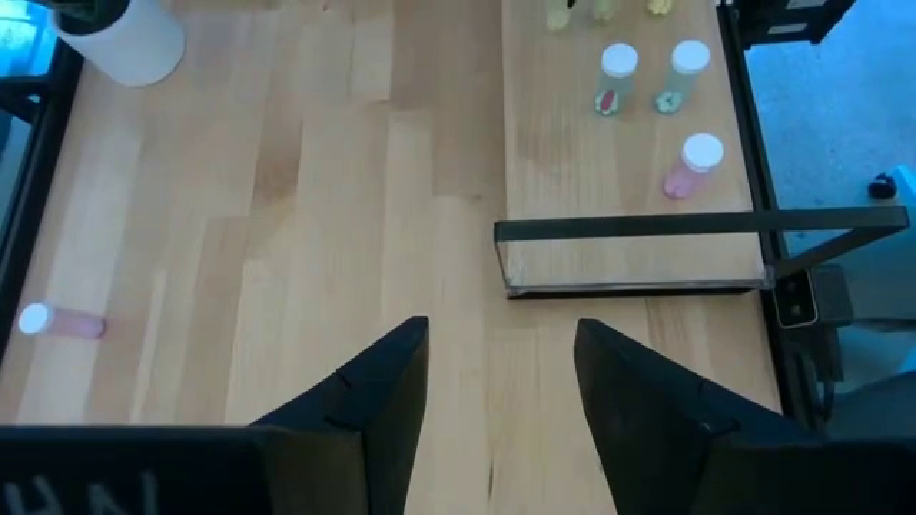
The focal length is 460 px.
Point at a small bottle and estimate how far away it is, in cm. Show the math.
Position in the image: (692, 52)
Edges: (662, 114), (698, 42)
Size in the image = sqrt((698 - 662)**2 + (114 - 42)**2) = 80 px
Real size ~ 6.5 cm
Distance from the camera = focal length * real size / size in the image = 460 * 6.5 / 80 = 37.4 cm
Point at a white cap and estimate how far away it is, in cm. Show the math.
Position in the image: (619, 56)
Edges: (601, 60), (637, 60)
Size in the image = 637 - 601 = 36 px
Real size ~ 2.7 cm
Distance from the camera = focal length * real size / size in the image = 460 * 2.7 / 36 = 34.5 cm
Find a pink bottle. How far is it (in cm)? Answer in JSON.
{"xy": [704, 150], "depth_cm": 32.0}
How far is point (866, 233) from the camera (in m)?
0.239
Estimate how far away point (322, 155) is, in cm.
48.1
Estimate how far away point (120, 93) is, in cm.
53.7
